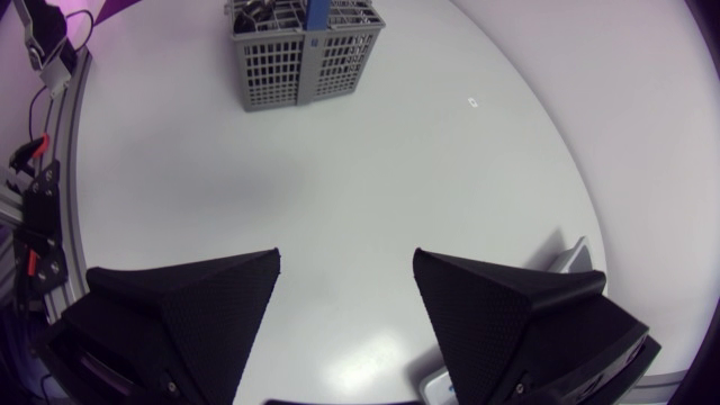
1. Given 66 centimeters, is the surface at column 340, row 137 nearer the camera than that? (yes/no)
Yes.
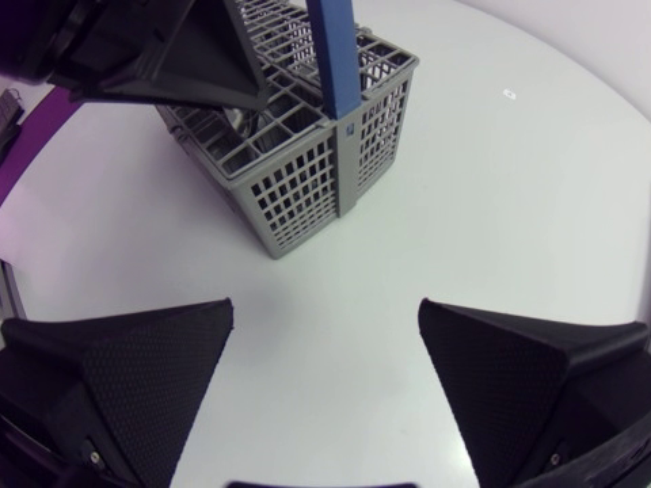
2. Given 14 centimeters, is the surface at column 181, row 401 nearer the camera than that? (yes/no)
Yes.
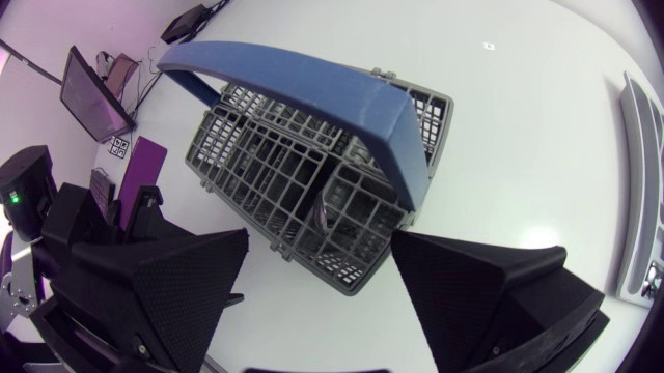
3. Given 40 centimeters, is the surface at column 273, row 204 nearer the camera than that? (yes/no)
Yes.
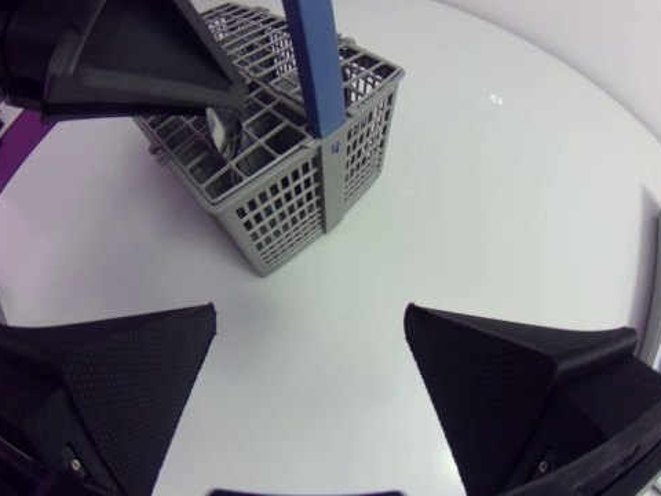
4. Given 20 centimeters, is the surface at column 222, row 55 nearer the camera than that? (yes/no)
Yes.
